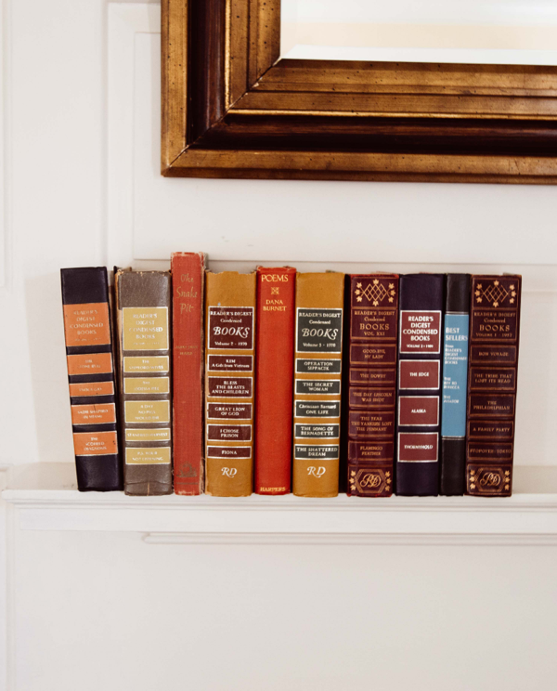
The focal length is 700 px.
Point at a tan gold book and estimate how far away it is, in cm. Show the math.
Location: (317, 384)
Edges: (315, 495), (320, 274)
Apparent size = sqrt((320 - 315)^2 + (495 - 274)^2) = 221 px
Physical size: about 18.9 cm
Distance = focal length * physical size / apparent size = 700 * 18.9 / 221 = 59.9 cm
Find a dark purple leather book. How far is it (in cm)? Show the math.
Location: (419, 384)
Edges: (417, 493), (422, 274)
Apparent size = sqrt((422 - 417)^2 + (493 - 274)^2) = 219 px
Physical size: about 19.0 cm
Distance = focal length * physical size / apparent size = 700 * 19.0 / 219 = 60.7 cm
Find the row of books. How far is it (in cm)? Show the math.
Location: (291, 383)
Edges: (69, 375), (514, 386)
Apparent size = sqrt((514 - 69)^2 + (386 - 375)^2) = 445 px
Physical size: about 38.4 cm
Distance = focal length * physical size / apparent size = 700 * 38.4 / 445 = 60.4 cm
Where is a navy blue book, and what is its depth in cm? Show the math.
Location: (455, 384)
Edges: (451, 495), (457, 274)
Apparent size = sqrt((457 - 451)^2 + (495 - 274)^2) = 221 px
Physical size: about 19.2 cm
Distance = focal length * physical size / apparent size = 700 * 19.2 / 221 = 60.8 cm
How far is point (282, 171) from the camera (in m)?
0.682
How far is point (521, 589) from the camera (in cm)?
75.0
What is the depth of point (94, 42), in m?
0.686
